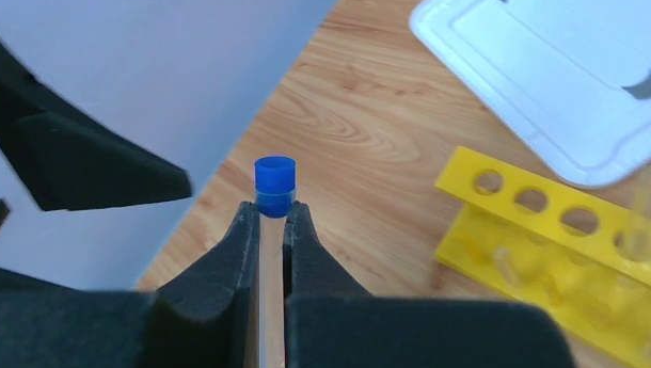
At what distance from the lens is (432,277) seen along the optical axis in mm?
425

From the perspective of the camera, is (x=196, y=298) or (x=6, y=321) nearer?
(x=6, y=321)

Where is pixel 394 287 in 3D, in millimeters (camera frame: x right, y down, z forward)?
(63, 95, 436)

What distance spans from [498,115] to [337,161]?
0.17 meters

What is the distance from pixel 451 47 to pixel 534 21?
0.08 m

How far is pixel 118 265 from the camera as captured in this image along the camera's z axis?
0.62m

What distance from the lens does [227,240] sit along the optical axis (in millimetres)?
109

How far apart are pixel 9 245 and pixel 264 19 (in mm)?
424

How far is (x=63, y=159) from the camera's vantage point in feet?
0.63

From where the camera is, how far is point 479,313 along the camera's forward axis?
0.04m

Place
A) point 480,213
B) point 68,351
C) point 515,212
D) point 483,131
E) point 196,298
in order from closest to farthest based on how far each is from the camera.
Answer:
point 68,351 → point 196,298 → point 515,212 → point 480,213 → point 483,131

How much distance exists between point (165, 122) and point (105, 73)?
4.03 inches

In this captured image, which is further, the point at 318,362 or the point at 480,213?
the point at 480,213

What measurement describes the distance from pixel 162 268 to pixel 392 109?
1.130ft

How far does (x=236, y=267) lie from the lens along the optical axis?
0.303 ft

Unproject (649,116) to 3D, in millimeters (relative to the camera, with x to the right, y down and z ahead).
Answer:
(269, -57, 394)

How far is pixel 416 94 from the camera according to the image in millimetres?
513

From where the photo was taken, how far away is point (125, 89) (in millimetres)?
523

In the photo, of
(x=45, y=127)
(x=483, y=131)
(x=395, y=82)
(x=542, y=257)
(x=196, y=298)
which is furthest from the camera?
(x=395, y=82)

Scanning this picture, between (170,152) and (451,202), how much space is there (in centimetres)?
36.6

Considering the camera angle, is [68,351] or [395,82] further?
[395,82]

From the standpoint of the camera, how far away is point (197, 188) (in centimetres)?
64.6

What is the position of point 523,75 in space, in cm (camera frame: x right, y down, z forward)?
(19.6, -10.9, 46.1)
